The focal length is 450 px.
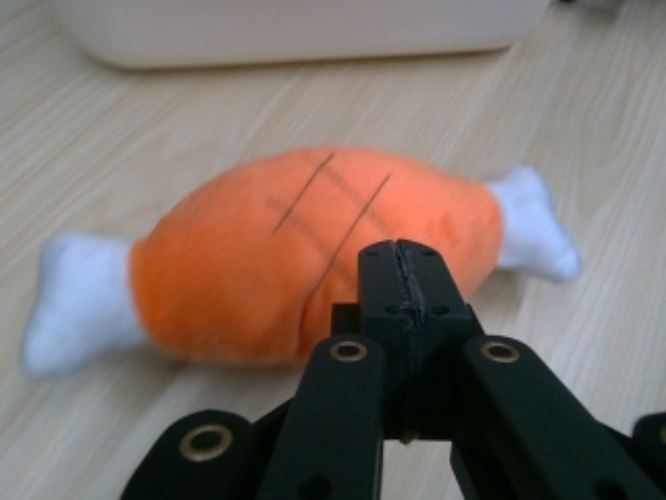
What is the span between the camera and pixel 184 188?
7.95 inches

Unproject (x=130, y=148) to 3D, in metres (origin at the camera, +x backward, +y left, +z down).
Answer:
(-0.209, 0.092, -0.046)

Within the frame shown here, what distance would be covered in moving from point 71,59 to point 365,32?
147mm

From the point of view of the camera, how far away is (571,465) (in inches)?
1.90

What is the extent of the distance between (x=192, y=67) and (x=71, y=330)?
6.04 inches

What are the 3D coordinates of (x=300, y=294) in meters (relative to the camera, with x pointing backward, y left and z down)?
(-0.129, 0.009, 0.013)

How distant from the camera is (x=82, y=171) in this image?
0.202m

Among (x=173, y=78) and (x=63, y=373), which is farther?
(x=173, y=78)

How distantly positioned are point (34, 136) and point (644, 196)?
0.951ft

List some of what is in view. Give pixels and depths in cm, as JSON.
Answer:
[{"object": "orange plush drumstick toy", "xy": [311, 251], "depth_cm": 13.4}]

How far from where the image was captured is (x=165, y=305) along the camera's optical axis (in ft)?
0.447

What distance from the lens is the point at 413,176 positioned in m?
0.141

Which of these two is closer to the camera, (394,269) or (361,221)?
(394,269)

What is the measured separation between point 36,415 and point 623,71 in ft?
1.079

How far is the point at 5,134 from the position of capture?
0.209 metres

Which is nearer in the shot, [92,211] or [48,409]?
[48,409]

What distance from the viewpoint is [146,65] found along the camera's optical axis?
0.730ft

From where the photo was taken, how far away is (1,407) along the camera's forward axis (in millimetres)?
159
